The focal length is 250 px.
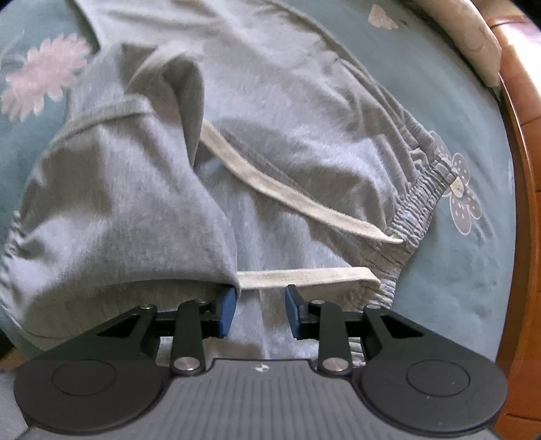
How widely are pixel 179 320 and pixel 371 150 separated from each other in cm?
23.7

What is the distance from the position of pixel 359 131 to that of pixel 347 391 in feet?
0.817

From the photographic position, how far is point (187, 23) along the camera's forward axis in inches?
8.00

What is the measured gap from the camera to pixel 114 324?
0.072 m

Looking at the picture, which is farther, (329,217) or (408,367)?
(329,217)

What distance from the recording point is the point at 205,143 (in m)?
0.178

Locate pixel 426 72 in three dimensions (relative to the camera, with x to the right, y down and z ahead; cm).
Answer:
(29.9, -29.5, 31.6)

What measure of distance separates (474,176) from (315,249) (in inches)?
13.82

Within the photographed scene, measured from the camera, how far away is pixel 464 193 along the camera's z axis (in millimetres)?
289

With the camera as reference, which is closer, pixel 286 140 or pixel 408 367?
pixel 408 367

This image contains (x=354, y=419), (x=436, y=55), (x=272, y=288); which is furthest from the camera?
(x=436, y=55)

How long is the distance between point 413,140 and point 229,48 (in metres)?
0.235

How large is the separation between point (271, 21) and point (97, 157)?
0.898 ft

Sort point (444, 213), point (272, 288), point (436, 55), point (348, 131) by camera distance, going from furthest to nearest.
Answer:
point (436, 55) > point (444, 213) > point (348, 131) > point (272, 288)

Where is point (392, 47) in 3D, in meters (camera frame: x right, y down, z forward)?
(0.217, -0.315, 0.297)

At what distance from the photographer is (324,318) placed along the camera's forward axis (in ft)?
0.268

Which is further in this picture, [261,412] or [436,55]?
[436,55]

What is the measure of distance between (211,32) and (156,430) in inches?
12.40

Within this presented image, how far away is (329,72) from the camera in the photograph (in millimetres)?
237

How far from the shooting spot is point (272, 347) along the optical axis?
7.37 inches

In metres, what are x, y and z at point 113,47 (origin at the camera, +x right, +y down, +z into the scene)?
(-0.160, -0.197, 0.174)

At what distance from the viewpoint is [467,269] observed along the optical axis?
0.887 ft

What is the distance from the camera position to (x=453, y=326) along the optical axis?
25.3 centimetres
